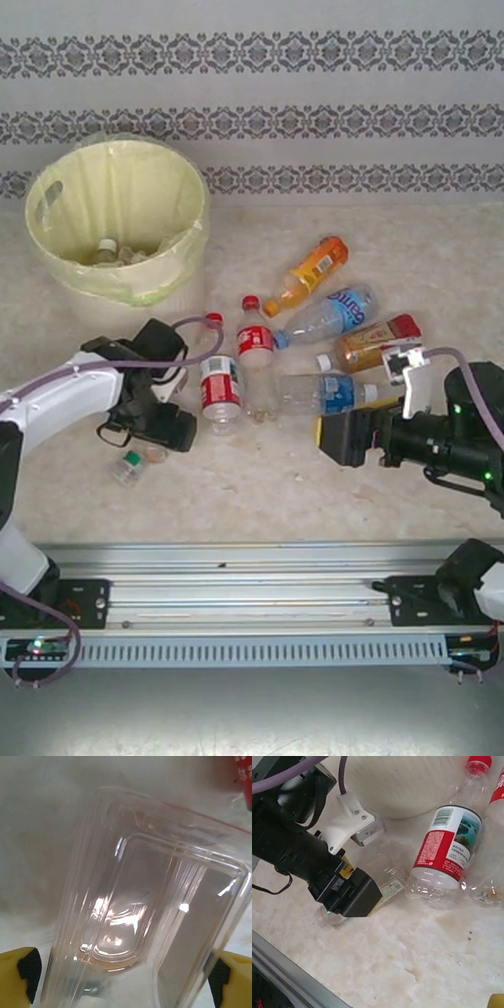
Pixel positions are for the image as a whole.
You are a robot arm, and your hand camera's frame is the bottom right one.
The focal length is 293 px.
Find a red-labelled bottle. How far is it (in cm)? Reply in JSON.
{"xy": [447, 847], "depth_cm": 35.4}
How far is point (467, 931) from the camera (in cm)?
35.8
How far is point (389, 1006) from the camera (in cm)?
38.3
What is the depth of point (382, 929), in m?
0.439
